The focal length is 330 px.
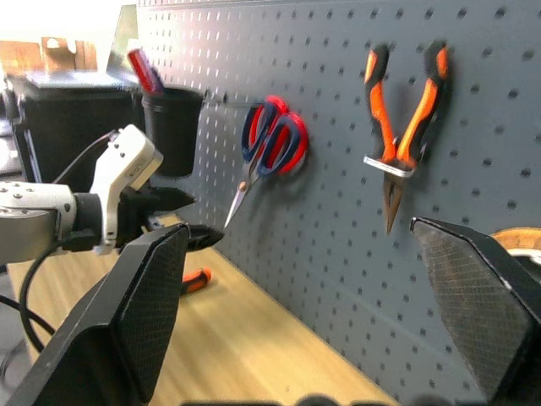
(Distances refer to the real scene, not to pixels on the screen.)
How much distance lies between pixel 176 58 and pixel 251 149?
25.3cm

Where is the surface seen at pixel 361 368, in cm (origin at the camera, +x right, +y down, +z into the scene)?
(10.9, 19.0, 38.0)

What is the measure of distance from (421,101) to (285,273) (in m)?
0.278

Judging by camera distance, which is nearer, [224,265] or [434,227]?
[434,227]

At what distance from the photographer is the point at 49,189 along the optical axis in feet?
0.937

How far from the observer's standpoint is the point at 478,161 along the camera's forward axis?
0.248m

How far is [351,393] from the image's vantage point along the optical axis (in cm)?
36.0

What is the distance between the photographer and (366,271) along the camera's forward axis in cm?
34.6

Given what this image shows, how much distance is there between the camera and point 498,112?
0.761 ft

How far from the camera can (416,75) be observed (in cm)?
26.7

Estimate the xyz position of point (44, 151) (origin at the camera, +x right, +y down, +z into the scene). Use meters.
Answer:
(-0.509, -0.119, 0.752)

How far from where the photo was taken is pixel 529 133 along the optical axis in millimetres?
222

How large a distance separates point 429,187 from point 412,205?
23 mm

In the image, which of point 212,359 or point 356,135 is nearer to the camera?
point 356,135

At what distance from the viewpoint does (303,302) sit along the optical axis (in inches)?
17.14

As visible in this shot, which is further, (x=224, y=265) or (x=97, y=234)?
(x=224, y=265)

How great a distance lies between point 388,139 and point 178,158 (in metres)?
0.299

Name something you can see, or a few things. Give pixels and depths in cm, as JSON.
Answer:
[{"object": "orange-handled screwdriver", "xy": [192, 280], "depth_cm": 49.1}]
